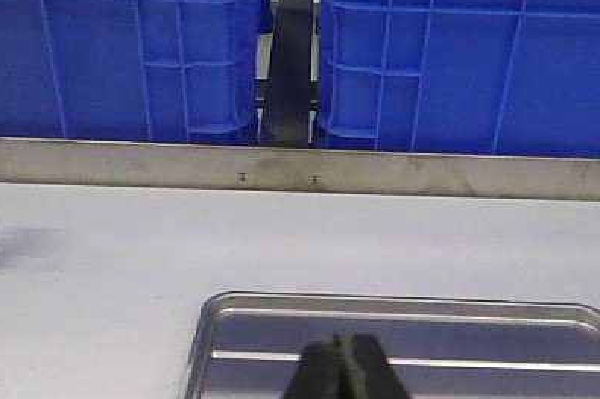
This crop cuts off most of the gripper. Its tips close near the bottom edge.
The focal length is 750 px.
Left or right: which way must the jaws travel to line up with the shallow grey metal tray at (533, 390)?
right
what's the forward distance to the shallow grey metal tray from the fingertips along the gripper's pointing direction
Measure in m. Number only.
0.231
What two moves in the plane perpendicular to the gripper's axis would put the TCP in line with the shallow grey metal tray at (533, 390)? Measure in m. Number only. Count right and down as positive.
(0.102, 0.162)
